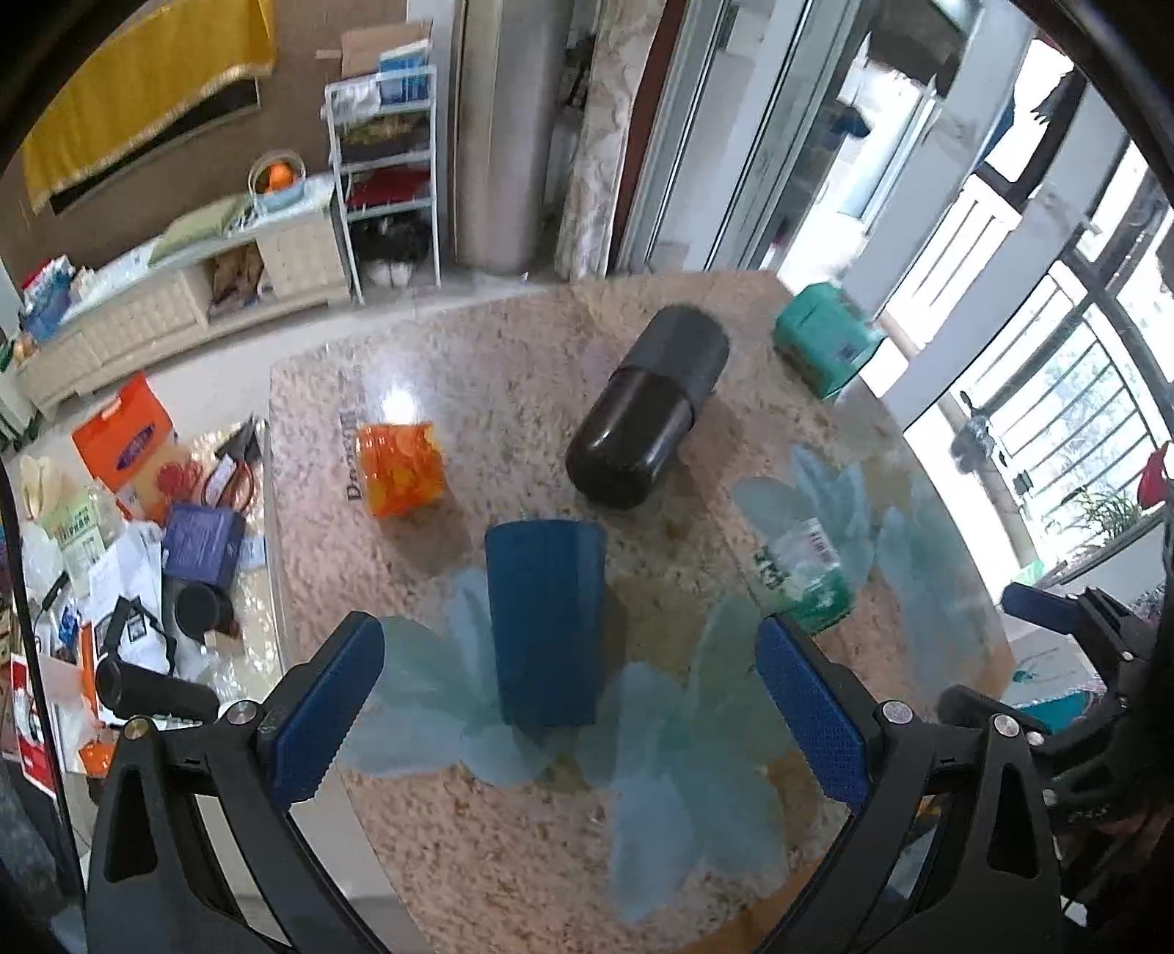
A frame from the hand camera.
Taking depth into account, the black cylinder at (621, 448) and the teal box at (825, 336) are 27 cm apart.
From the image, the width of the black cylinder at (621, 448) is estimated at 7 cm.
